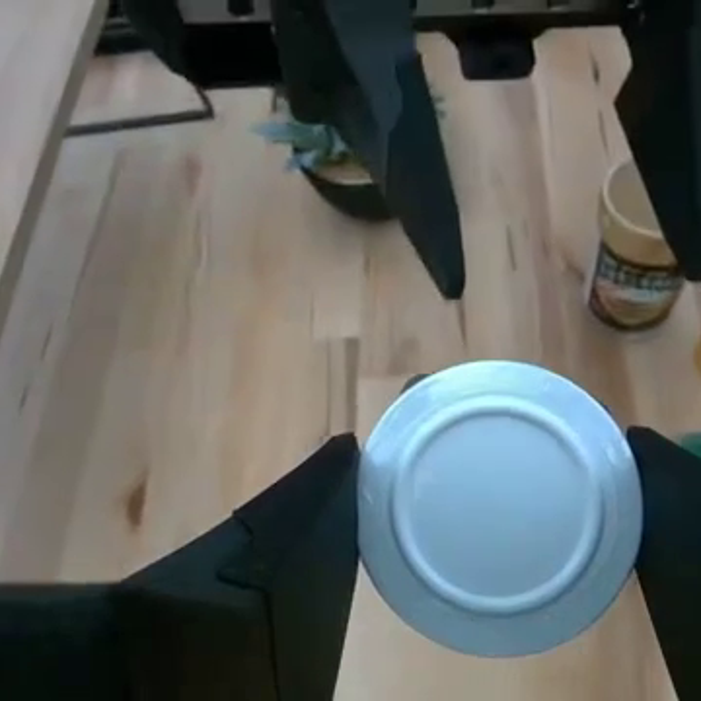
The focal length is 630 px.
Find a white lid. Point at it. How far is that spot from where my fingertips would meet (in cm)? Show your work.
Where the fingertips would meet: at (495, 467), depth ≈ 11.0 cm
White lid: at (499, 478), depth ≈ 9.5 cm
Ahead = object depth - fingertip depth = 9.5 - 11.0 = -1.5 cm
Right of the fingertips ≈ -0.1 cm
Down from the fingertips ≈ -0.1 cm
Straight-line distance = √(ahead² + right² + down²) = √((-1.5)² + (-0.1)² + (-0.1)²) = 1.5 cm
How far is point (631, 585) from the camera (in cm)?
33.8
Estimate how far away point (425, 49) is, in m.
0.55
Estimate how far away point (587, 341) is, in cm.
40.7
